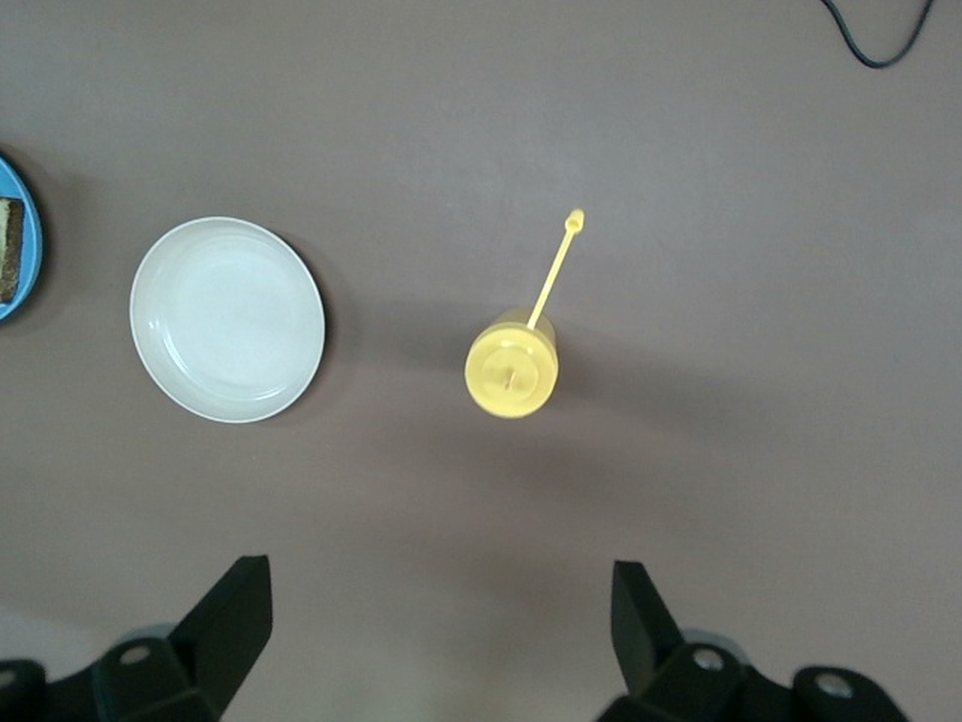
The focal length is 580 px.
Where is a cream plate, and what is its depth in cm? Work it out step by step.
Position in the image: (226, 301)
Opposite edges: (153, 246), (300, 393)
Span in the image = sqrt((300 - 153)**2 + (393 - 246)**2) = 208 px
True span ~ 19.7 cm
Distance from the camera = focal length * true span / span in the image = 580 * 19.7 / 208 = 54.9 cm
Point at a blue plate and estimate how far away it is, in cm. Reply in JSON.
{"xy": [11, 187], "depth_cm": 57.1}
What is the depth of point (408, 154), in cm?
53.2
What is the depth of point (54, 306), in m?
0.600
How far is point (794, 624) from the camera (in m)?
0.568
